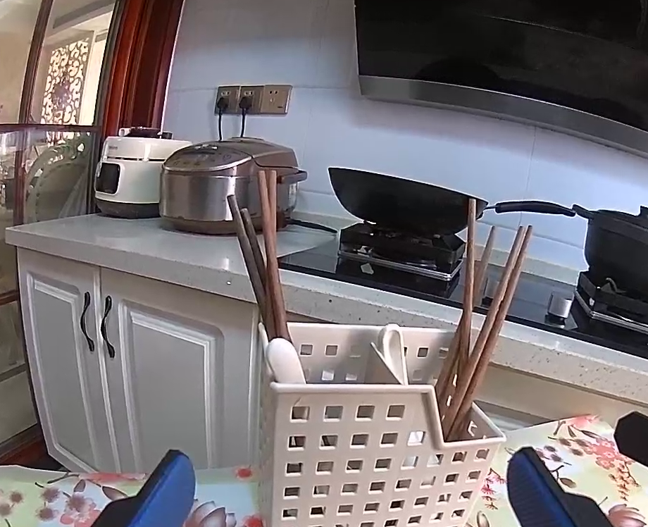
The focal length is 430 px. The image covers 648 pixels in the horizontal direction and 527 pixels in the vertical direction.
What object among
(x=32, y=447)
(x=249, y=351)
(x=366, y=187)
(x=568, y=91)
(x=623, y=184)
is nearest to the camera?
(x=249, y=351)

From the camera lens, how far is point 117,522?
0.228 ft

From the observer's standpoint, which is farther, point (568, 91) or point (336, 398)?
point (568, 91)

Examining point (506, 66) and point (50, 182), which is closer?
point (506, 66)

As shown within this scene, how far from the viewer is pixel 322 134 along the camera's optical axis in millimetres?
1164

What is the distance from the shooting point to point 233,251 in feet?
2.50

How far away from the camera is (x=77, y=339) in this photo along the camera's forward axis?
842 millimetres

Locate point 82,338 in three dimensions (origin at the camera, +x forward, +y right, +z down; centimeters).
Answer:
(83.4, -52.8, 14.2)

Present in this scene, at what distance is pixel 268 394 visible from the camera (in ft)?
0.69

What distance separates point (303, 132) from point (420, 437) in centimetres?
107.5

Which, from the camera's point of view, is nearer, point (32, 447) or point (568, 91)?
point (568, 91)

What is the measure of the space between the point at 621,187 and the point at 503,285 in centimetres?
87.8

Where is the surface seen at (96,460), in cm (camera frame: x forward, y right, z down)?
(92.2, -59.6, 47.5)

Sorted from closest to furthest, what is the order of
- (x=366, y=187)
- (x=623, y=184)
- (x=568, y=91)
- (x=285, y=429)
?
(x=285, y=429), (x=366, y=187), (x=568, y=91), (x=623, y=184)

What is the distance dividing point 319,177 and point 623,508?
1.04m

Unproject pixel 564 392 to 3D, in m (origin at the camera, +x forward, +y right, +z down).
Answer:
(0.471, 0.304, 0.153)

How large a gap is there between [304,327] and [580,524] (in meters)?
0.22

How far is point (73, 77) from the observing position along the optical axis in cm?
113.7

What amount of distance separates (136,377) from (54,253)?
32.7cm

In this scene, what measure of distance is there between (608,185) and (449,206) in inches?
21.11

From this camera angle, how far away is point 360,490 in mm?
222

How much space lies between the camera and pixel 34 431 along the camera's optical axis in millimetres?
1151

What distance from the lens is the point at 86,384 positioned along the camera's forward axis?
2.833ft
